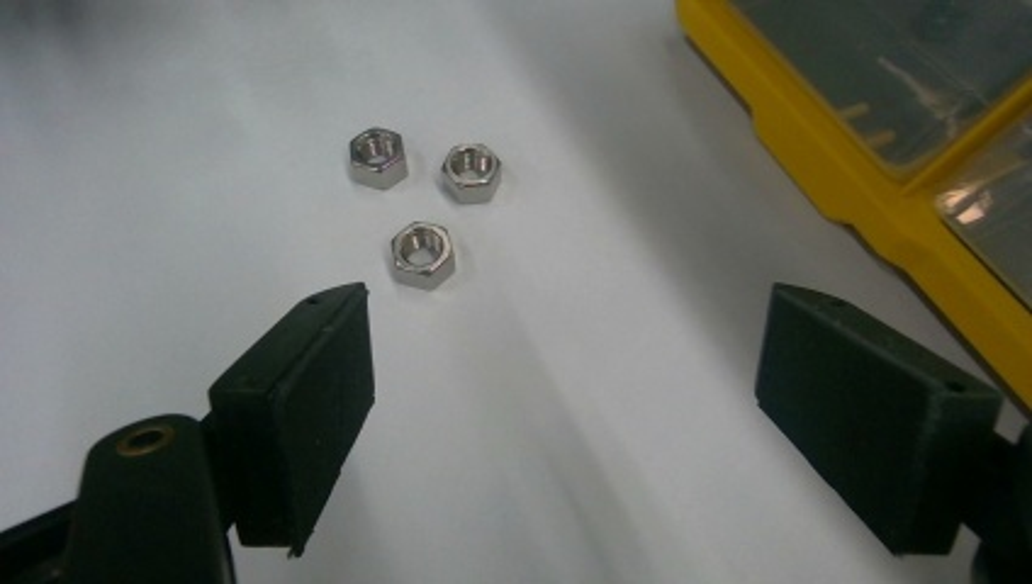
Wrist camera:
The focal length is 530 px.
**Looking at the shiny silver hexagonal steel nut @ (470, 169), how wide is it?**
2.1 cm

**Estimate the camera's range to the shiny silver hexagonal steel nut @ (470, 169).**
21.2 cm

